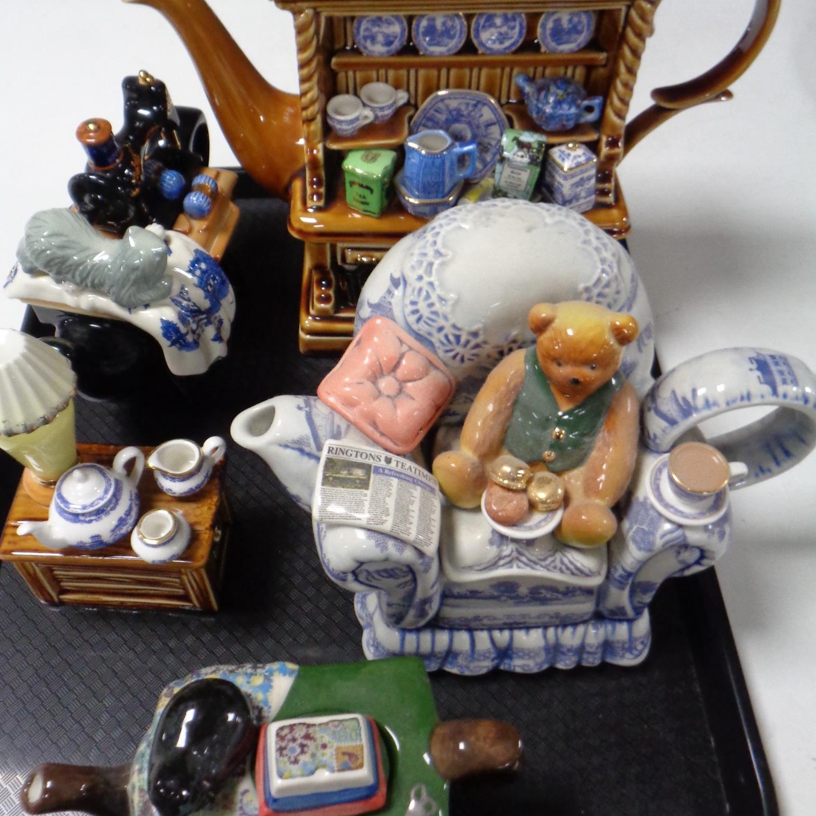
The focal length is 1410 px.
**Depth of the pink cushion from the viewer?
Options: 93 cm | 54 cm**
54 cm

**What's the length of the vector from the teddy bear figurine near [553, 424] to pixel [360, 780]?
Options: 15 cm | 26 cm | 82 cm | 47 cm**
15 cm

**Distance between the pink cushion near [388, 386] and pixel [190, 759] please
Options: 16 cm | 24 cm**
16 cm

